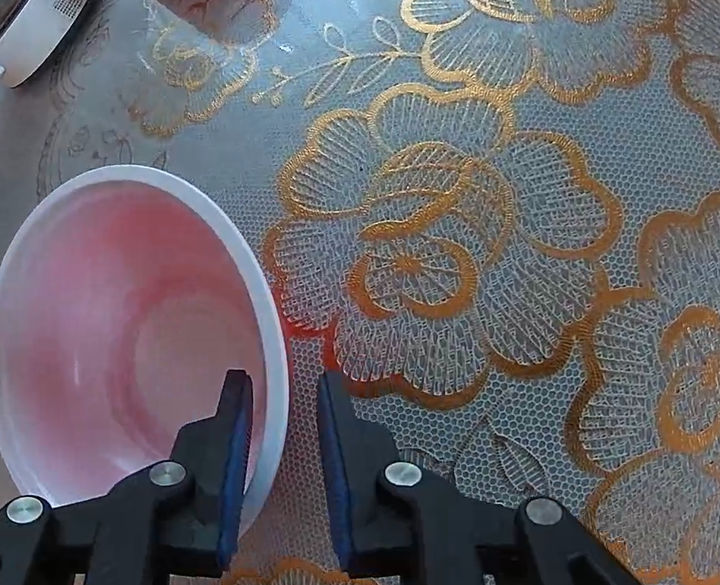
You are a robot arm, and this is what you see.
**Question:** How much distance separates the camera from the spot at pixel column 468, row 207?
**Answer:** About 14.0 cm

**Question:** Along the viewing direction, how far away is the spot at pixel column 63, row 161?
**Answer:** About 22.9 cm

**Question:** Say how much deeper the spot at pixel column 203, row 101 sits than the spot at pixel column 282, row 256.
**Answer:** About 3.0 cm

**Question:** Ranking the spot at pixel column 419, row 229 and the spot at pixel column 11, row 36 by distance from the camera, which comes out farther?
**Answer:** The spot at pixel column 11, row 36

**Question:** Estimate the distance from the camera to the spot at pixel column 487, row 46.
**Answer:** About 14.5 cm

